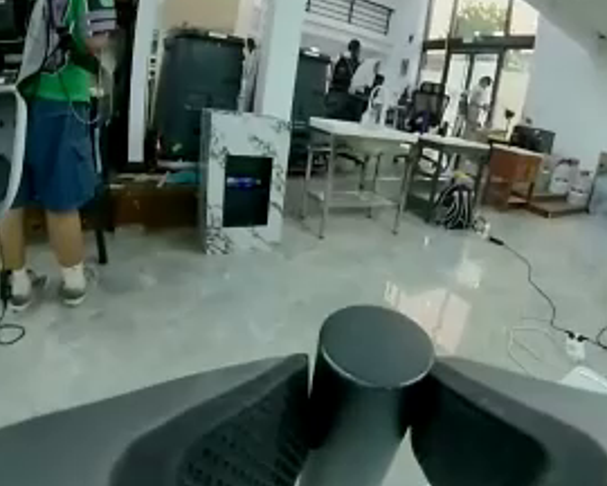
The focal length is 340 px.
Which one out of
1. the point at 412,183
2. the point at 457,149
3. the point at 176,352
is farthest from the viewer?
the point at 412,183

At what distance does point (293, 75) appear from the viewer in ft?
7.114

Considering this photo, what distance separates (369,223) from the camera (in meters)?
2.820

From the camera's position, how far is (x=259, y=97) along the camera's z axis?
7.248 feet

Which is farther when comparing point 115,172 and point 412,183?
point 412,183

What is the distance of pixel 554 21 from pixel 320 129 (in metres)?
3.962

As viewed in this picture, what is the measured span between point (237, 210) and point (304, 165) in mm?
1063

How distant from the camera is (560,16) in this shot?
3176 mm

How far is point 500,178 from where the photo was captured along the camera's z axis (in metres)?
3.694

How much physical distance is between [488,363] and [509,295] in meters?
0.730

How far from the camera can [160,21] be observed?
10.442 feet

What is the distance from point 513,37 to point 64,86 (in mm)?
6042

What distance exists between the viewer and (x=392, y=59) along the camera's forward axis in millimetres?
5481

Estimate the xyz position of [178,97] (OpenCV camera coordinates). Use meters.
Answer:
(-0.889, -0.981, 2.188)

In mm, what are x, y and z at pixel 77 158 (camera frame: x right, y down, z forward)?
(-868, -296, 1174)

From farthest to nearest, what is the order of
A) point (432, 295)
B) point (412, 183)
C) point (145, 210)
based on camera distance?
point (412, 183) > point (145, 210) > point (432, 295)

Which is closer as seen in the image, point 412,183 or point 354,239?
point 354,239

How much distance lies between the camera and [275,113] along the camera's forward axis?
224.1 centimetres

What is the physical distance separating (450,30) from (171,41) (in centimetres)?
505.1

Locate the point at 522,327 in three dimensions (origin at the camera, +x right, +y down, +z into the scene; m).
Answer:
(1.145, 0.483, 1.575)

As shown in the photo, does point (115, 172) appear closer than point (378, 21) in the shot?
Yes

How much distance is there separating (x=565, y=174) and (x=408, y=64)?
3.348 m

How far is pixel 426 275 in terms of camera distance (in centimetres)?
205.0
